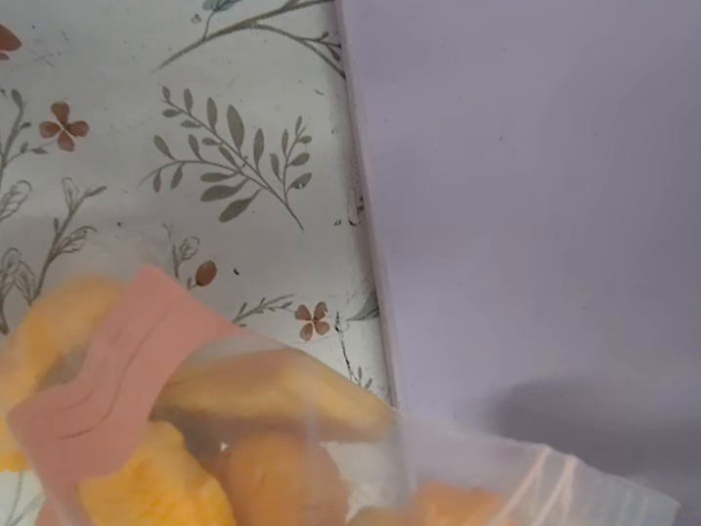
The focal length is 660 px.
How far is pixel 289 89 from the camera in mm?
211

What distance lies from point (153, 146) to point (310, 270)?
0.058 metres

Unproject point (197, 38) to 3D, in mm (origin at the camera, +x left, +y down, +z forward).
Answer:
(45, -59, 201)

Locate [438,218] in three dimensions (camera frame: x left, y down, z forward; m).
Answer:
(-0.029, -0.013, 0.226)

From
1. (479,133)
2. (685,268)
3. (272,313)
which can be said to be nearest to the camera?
(272,313)

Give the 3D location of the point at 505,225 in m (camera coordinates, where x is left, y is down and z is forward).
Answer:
(-0.053, -0.011, 0.234)

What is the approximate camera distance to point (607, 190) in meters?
0.248

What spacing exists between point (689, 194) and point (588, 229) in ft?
0.157

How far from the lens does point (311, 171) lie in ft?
0.699

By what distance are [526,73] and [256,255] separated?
10.9 cm

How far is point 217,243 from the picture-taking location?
0.670 ft

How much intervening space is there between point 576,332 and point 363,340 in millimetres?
84

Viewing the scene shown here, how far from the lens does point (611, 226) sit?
24.9 centimetres

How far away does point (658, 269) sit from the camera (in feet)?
0.845

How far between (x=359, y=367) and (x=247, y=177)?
0.222 ft

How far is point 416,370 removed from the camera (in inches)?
8.82

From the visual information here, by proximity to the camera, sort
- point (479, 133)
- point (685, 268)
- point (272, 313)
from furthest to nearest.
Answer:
point (685, 268), point (479, 133), point (272, 313)

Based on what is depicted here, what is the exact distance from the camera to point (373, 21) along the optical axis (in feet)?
0.712

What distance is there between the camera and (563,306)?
0.243 m

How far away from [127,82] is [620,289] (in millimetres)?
184

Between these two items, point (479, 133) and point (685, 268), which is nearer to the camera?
point (479, 133)
